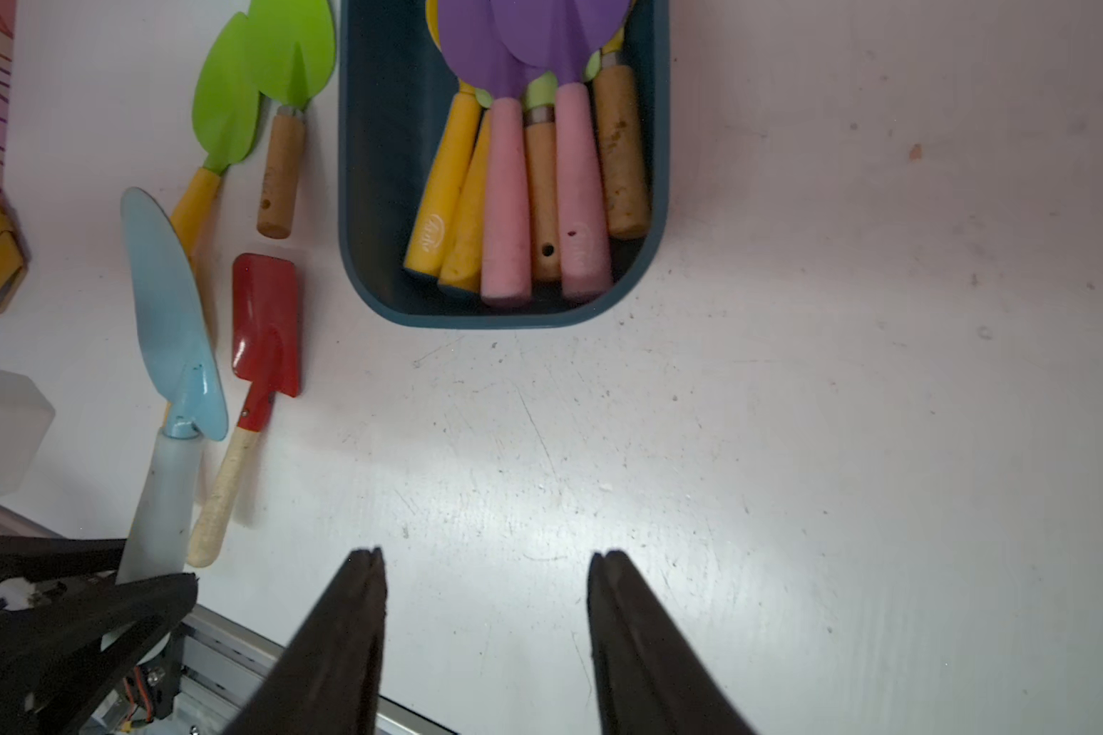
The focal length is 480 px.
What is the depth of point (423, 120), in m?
0.307
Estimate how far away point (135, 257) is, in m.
0.198
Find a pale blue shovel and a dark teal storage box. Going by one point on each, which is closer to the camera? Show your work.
Pale blue shovel: pixel (174, 344), depth ~ 20.4 cm
Dark teal storage box: pixel (398, 85), depth ~ 29.1 cm
Compare the depths: 20.4 < 29.1
Answer: pale blue shovel
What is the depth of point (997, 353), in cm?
20.1
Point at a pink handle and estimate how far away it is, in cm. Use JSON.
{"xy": [583, 237], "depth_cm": 23.3}
